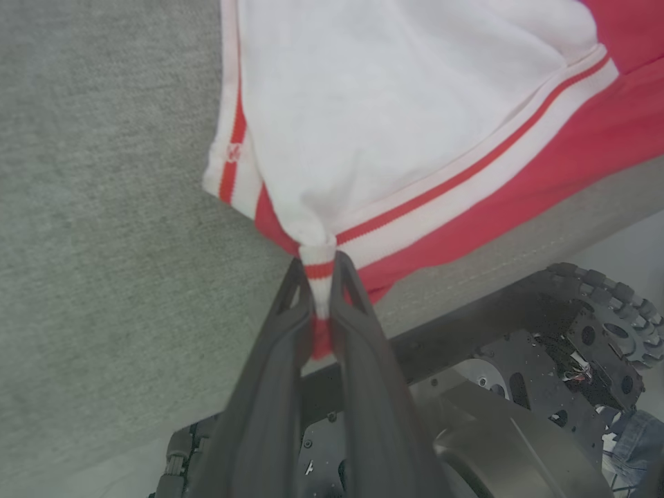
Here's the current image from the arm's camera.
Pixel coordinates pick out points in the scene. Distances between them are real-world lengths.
Question: Compute the norm of the vector from pixel x=225, y=382 to pixel x=79, y=147.
Answer: 99 millimeters

Question: How far from the camera would you say pixel x=225, y=382 is?
Answer: 139 millimeters

Question: Which of pixel x=79, y=147 or pixel x=393, y=128 is the shorter distance from the camera?
Answer: pixel x=79, y=147

Question: I want to know how far pixel x=235, y=234 is from the camera.
Answer: 125 millimeters

Question: Pixel x=221, y=234 — depth?
Answer: 123 millimeters

Question: How far off is pixel x=368, y=211 from whoever took this picture?
Answer: 129 millimeters

Question: Estimate how far from the lens pixel x=111, y=171 is.
Answer: 108 millimeters

